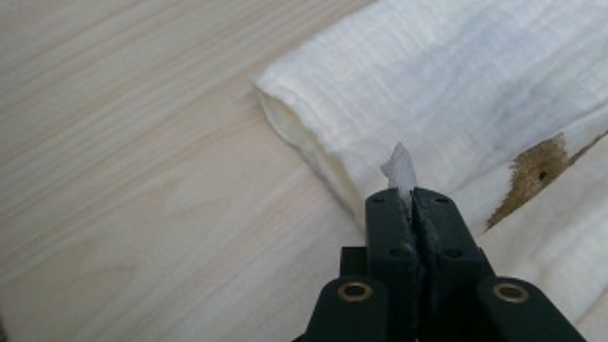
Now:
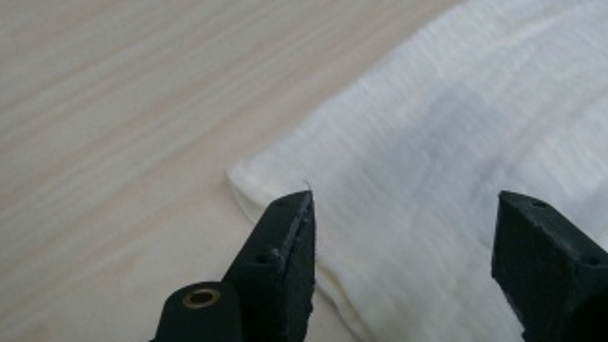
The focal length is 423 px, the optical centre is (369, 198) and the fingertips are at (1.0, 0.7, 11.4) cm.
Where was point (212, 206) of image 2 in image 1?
[250, 133]
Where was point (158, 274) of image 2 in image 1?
[198, 199]
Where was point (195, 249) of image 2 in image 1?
[234, 177]
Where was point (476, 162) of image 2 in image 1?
[502, 80]
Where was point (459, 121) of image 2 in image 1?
[488, 41]
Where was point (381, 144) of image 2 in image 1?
[404, 56]
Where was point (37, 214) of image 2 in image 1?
[88, 139]
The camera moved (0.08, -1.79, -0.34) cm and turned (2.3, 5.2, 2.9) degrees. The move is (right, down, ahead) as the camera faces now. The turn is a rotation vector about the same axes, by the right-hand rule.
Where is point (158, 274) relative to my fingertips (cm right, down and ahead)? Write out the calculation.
Same point in image 1: (198, 199)
Lens distortion: small
Without the rotation = (198, 199) rotated by (-2.3, -5.2, -2.9) degrees = (152, 226)
Shift in y = 226 − 274 = -48 px
Pixels from centre = 226 − 198 = 28 px
Depth = (focal length × move down − pixels from centre × move ahead) ÷ shift = (423 × (-1.79) − 28 × (-0.34)) ÷ (-48) = (-757.17 − (-9.52)) ÷ (-48) = -747.65 ÷ (-48) = 15.6 cm
Right of the camera = (x − centre x) × depth ÷ focal length = (158 − 369) × 15.6 ÷ 423 = -7.8 cm
Down from the camera = (y − centre y) × depth ÷ focal length = (274 − 198) × 15.6 ÷ 423 = 2.8 cm
From the fingertips = (right, down, depth) − fingertips = (-7.8, 2.8, 15.6) − (1.0, 0.7, 11.4) = (-8.8, 2.1, 4.2) cm
If I closed now, would that point be between the fingertips? no
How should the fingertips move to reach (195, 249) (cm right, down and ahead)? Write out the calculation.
Same point in image 1: (234, 177)
Lens distortion: small
Without the rotation = (234, 177) rotated by (-2.3, -5.2, -2.9) degrees = (190, 202)
Shift in y = 202 − 249 = -47 px
Pixels from centre = 202 − 198 = 4 px
Depth = (focal length × move down − pixels from centre × move ahead) ÷ shift = (423 × (-1.79) − 4 × (-0.34)) ÷ (-47) = (-757.17 − (-1.36)) ÷ (-47) = -755.81 ÷ (-47) = 16.1 cm
Right of the camera = (x − centre x) × depth ÷ focal length = (195 − 369) × 16.1 ÷ 423 = -6.6 cm
Down from the camera = (y − centre y) × depth ÷ focal length = (249 − 198) × 16.1 ÷ 423 = 1.9 cm
From the fingertips = (right, down, depth) − fingertips = (-6.6, 1.9, 16.1) − (1.0, 0.7, 11.4) = (-7.6, 1.2, 4.7) cm
If I closed now, would that point be between the fingertips? no
